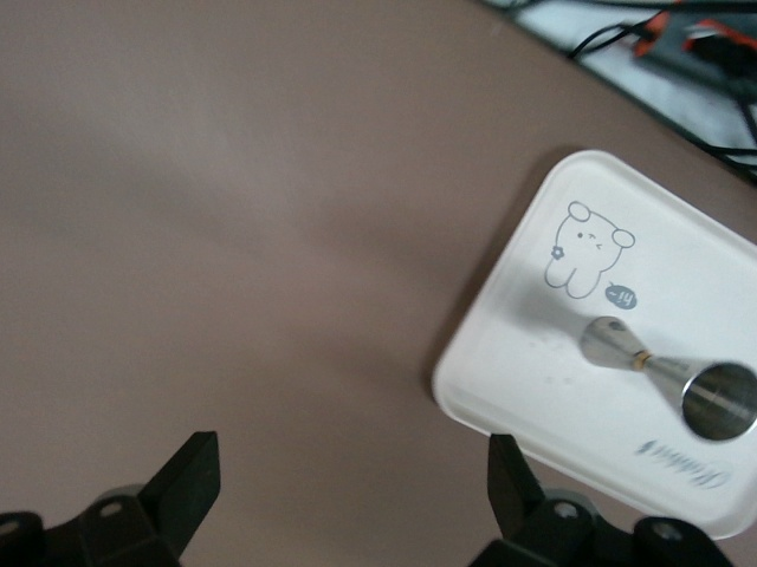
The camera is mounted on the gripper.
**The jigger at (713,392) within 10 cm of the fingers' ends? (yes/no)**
No.

